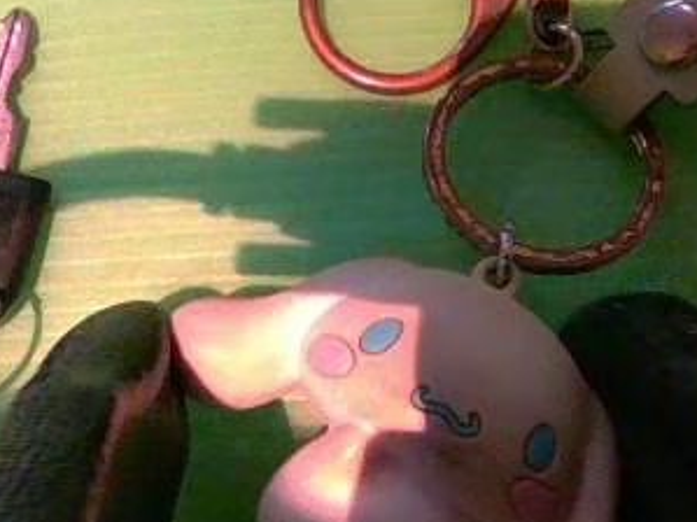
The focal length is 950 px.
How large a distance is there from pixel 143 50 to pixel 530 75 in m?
0.047

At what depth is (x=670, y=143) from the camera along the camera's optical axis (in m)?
0.111

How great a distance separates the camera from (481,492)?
0.282 feet

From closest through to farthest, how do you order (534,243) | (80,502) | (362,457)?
(80,502) → (362,457) → (534,243)

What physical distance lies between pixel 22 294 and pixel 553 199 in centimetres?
6.4

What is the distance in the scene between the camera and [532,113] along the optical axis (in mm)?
113

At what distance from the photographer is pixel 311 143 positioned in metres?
0.113

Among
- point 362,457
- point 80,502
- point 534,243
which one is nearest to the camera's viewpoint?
point 80,502

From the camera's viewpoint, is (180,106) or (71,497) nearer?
(71,497)

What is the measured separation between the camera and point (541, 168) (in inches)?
4.38

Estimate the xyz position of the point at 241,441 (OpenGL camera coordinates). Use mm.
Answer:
(-12, -20, -105)

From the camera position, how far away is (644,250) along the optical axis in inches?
4.28

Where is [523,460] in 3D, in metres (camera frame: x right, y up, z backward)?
(0.016, -0.018, -0.086)

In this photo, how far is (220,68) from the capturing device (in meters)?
0.115

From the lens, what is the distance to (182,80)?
115mm

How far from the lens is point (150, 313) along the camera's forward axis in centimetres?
10.3

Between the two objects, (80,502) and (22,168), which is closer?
(80,502)

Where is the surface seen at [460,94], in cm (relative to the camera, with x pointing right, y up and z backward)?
(1.3, 2.0, -11.2)

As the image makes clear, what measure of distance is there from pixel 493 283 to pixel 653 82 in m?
0.028

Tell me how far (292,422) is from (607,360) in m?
0.034

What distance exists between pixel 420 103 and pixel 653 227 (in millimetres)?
31

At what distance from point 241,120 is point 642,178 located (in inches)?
1.88
